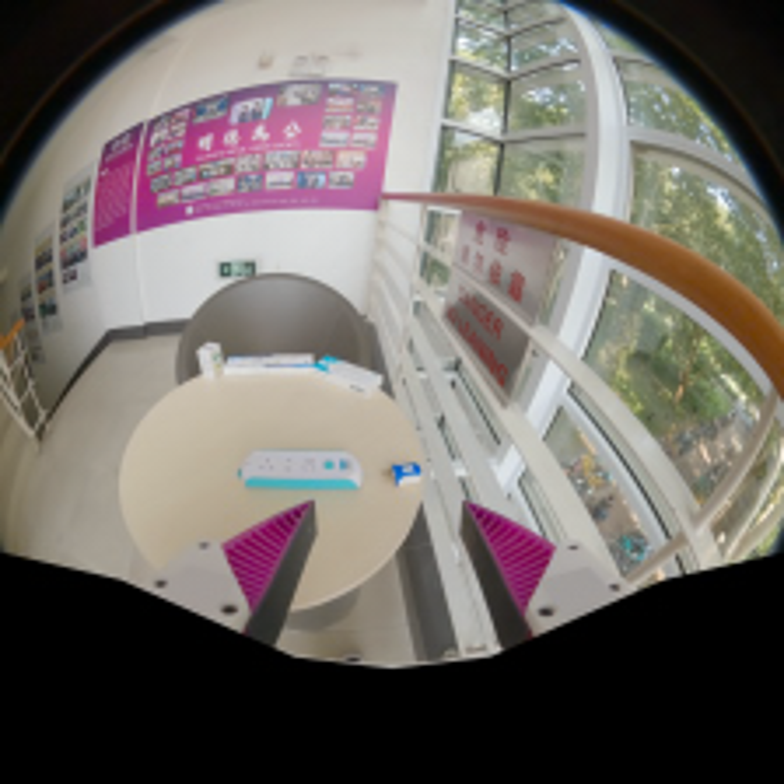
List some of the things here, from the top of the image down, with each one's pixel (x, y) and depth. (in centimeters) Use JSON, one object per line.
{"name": "red and white sign", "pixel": [509, 260], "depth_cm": 48.4}
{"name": "gray chair", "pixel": [271, 313], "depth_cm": 122.2}
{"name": "red and white sign", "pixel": [495, 341], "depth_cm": 55.8}
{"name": "small white bottle", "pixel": [211, 358], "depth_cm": 62.3}
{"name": "long white box", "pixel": [278, 362], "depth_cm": 70.5}
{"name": "long white box", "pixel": [330, 369], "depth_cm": 69.2}
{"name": "white power strip", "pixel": [274, 470], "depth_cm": 43.5}
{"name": "small blue box", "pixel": [407, 474], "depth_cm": 48.3}

